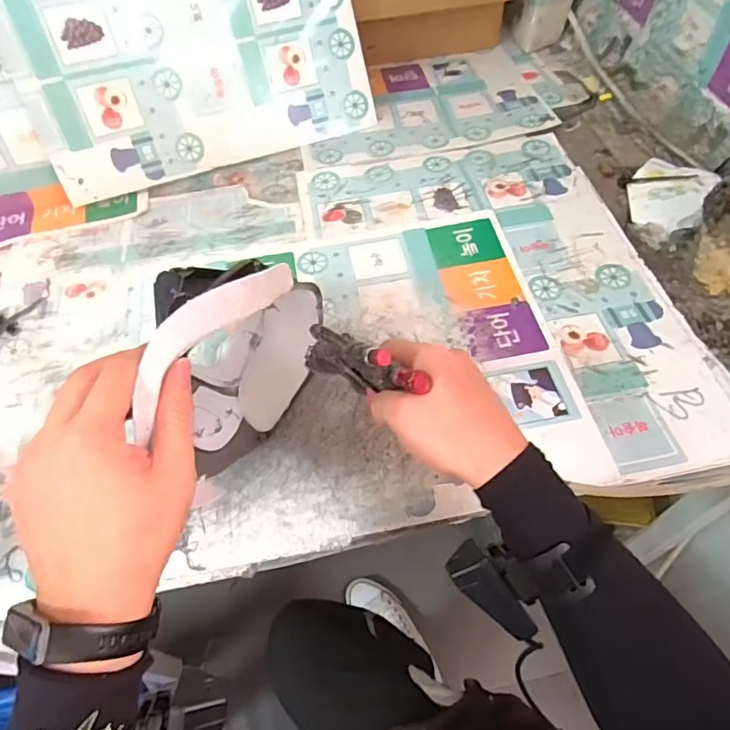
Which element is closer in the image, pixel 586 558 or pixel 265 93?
pixel 586 558

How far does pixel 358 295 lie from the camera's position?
634 mm

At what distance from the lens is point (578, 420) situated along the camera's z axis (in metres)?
0.523

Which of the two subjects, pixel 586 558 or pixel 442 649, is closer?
pixel 586 558

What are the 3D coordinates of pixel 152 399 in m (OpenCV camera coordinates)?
(-0.119, 0.020, 0.298)

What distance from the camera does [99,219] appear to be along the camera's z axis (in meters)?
0.758

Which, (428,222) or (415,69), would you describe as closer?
(428,222)

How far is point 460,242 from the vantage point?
26.78 inches

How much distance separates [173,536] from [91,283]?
0.502m

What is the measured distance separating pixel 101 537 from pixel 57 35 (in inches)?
27.49

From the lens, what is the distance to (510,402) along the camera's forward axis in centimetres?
54.3

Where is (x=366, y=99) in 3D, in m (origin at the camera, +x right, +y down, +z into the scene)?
(0.002, -0.415, 0.829)

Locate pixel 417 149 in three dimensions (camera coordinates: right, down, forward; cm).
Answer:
(7.9, -32.6, 80.4)

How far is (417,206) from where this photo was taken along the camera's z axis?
0.721 m

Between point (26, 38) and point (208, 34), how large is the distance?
0.223m

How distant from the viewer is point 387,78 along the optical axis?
0.915 meters

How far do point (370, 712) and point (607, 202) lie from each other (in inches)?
28.19

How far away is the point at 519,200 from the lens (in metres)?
0.717

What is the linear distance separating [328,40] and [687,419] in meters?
0.706

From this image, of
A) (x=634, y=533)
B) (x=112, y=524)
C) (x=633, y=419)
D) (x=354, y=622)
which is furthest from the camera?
(x=634, y=533)

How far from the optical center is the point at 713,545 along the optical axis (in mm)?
843

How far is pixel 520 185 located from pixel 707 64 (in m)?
0.285

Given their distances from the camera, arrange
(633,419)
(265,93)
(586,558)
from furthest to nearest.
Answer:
1. (265,93)
2. (633,419)
3. (586,558)
